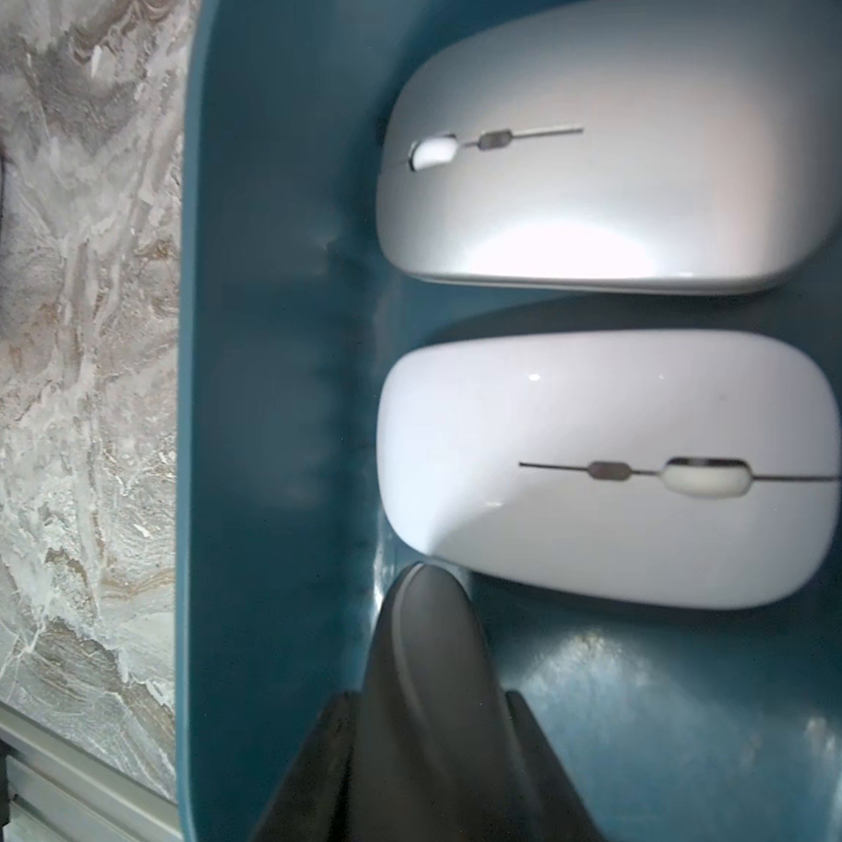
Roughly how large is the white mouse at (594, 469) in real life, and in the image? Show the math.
True span ~ 10.6 cm
Opposite edges: (378, 469), (840, 469)
Span in pixels = 840 - 378 = 462 px
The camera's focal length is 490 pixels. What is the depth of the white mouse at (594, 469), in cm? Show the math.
Distance = focal length * true span / span in pixels = 490 * 10.6 / 462 = 11.2 cm
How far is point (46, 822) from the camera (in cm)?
30.7
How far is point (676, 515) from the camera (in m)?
0.10
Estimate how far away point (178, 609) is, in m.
0.12
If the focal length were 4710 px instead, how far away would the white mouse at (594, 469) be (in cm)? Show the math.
Distance = focal length * true span / span in pixels = 4710 * 10.6 / 462 = 108.1 cm
